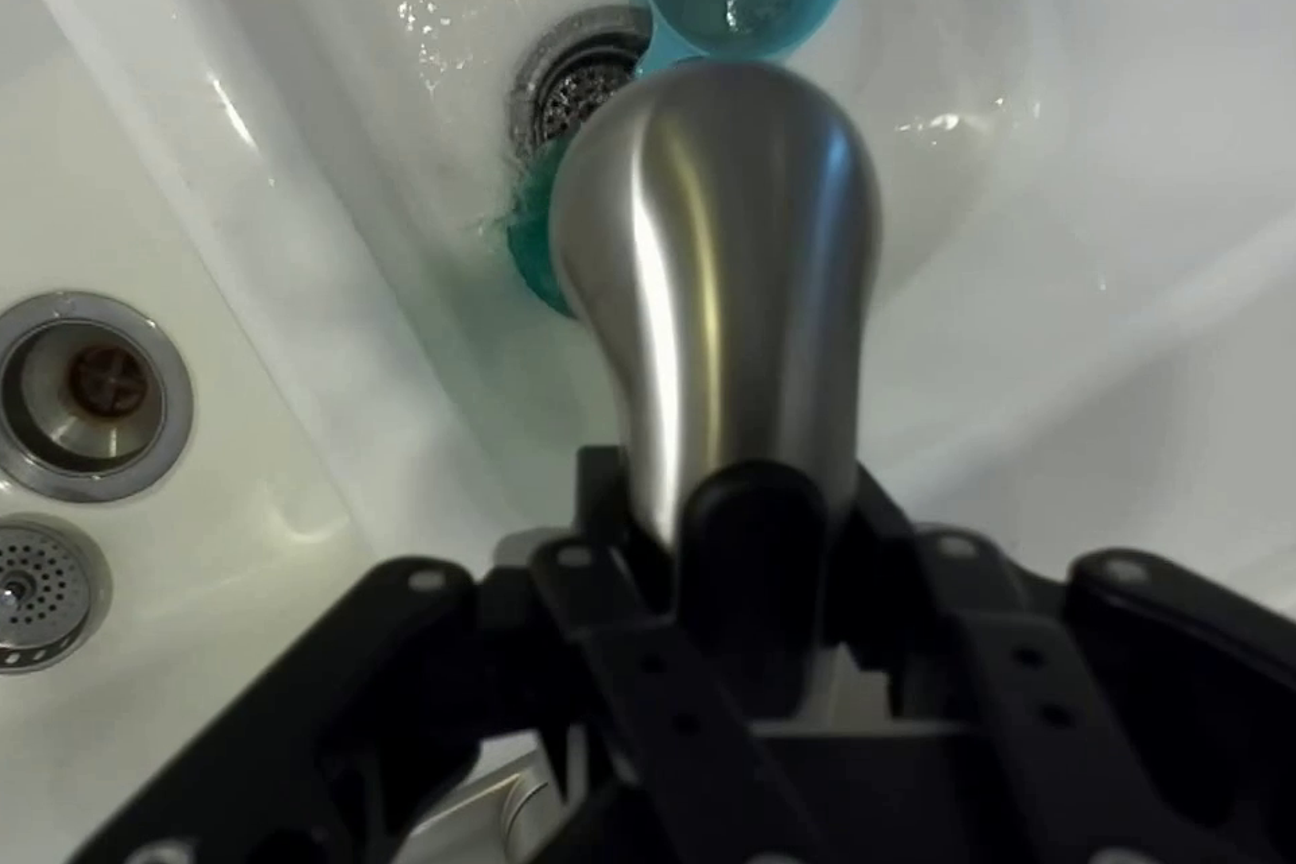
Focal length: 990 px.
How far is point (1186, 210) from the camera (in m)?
0.40
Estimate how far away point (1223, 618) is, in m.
0.11
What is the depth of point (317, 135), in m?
0.37
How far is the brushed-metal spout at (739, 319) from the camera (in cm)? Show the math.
Real span ≈ 6.2 cm
Edge pixels: (673, 69), (777, 460)
Span in pixels = √((777 − 673)² + (460 − 69)²) = 405 px
Distance = focal length × real span ÷ span in pixels = 990 × 6.2 ÷ 405 = 15.2 cm
